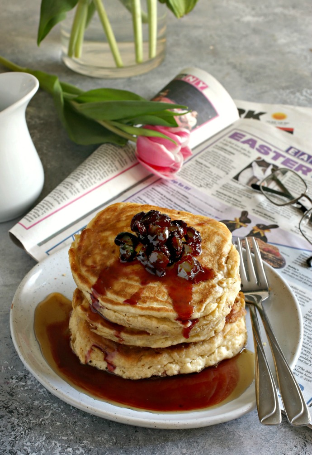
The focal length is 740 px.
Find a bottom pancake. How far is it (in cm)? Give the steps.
Position in the image: (153, 357)
Opposite edges: (75, 353), (243, 346)
Size in the image = sqrt((243 - 75)^2 + (353 - 346)^2) = 168 px
Real size ≈ 11.9 cm
Depth = focal length * real size / size in the image = 740 * 11.9 / 168 = 52.4 cm
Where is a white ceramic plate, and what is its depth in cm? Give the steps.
Position in the image: (58, 386)
Opposite edges: (12, 334), (294, 364)
Size in the image = sqrt((294 - 12)^2 + (364 - 334)^2) = 284 px
Real size ≈ 20.2 cm
Depth = focal length * real size / size in the image = 740 * 20.2 / 284 = 52.6 cm
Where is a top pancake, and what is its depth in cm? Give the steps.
Position in the image: (144, 284)
Opposite edges: (69, 257), (239, 278)
Size in the image = sqrt((239 - 69)^2 + (278 - 257)^2) = 171 px
Real size ≈ 11.9 cm
Depth = focal length * real size / size in the image = 740 * 11.9 / 171 = 51.5 cm
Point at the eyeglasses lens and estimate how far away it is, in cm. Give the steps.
Position in the image: (283, 187)
Opposite edges: (261, 188), (305, 185)
Size in the image = sqrt((305 - 261)^2 + (188 - 185)^2) = 44 px
Real size ≈ 4.5 cm
Depth = focal length * real size / size in the image = 740 * 4.5 / 44 = 75.7 cm
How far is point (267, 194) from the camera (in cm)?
73.6
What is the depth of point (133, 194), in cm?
72.8
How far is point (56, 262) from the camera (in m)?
0.60
